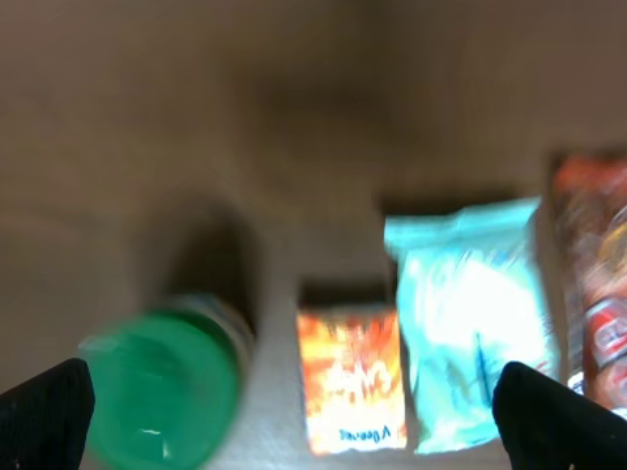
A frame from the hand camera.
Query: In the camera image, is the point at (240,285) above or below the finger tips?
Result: above
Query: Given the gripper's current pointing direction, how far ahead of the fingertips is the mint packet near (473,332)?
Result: 10.6 cm
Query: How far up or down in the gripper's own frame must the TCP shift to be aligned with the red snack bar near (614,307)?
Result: 6.0 cm down
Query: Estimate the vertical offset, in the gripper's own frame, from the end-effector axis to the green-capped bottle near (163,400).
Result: 5.6 cm down
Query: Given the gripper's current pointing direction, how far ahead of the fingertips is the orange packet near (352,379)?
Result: 9.1 cm
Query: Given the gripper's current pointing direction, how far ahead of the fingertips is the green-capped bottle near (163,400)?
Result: 4.7 cm
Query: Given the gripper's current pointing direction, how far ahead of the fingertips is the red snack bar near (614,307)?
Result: 11.3 cm
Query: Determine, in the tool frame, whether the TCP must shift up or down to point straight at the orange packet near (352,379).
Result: down
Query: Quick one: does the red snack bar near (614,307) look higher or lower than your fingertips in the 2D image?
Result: higher
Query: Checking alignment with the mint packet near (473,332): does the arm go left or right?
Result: right
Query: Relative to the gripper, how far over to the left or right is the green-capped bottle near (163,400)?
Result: 4.8 cm left
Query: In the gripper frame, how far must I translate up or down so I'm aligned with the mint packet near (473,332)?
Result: 7.1 cm down
